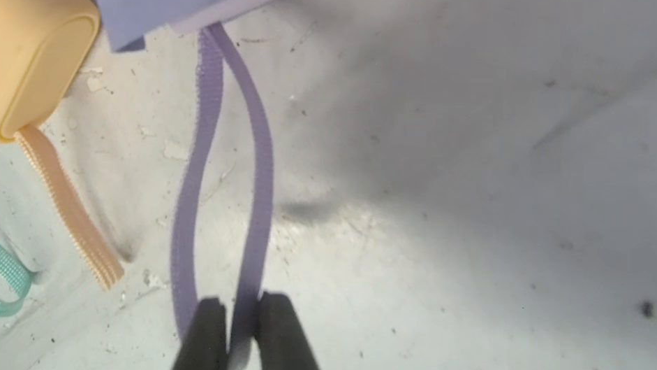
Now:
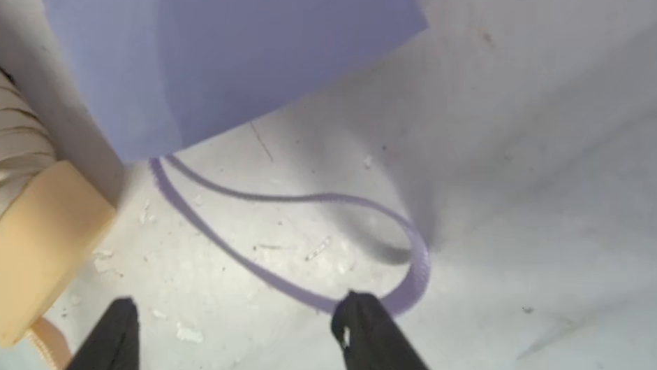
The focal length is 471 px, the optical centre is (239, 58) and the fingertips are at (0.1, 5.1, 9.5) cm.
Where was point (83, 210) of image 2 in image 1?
out of view
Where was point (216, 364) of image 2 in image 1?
[202, 182]
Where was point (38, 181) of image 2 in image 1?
out of view
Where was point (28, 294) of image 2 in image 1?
[7, 75]
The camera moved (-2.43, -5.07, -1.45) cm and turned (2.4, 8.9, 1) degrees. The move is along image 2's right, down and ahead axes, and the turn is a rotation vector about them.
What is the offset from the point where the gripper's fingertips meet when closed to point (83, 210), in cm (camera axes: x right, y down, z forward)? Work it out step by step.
Same point in image 1: out of view, so can't triangulate
Depth ≈ 13.6 cm
Right of the camera ≈ -4.5 cm
Down from the camera ≈ 4.1 cm
From the fingertips = (right, down, depth) - fingertips = (-4.5, 4.1, 13.6) - (0.1, 5.1, 9.5) = (-4.6, -1.0, 4.1) cm
Would the fingertips close on that exact spot? no
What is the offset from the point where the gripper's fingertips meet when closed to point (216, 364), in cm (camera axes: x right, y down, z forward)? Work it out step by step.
Same point in image 1: (202, 182)
Lens distortion: small, but non-square pixels can throw off triangulation
Depth ≈ 15.0 cm
Right of the camera ≈ -0.7 cm
Down from the camera ≈ 9.1 cm
From the fingertips = (right, down, depth) - fingertips = (-0.7, 9.1, 15.0) - (0.1, 5.1, 9.5) = (-0.8, 4.0, 5.5) cm
Would the fingertips close on that exact spot? no
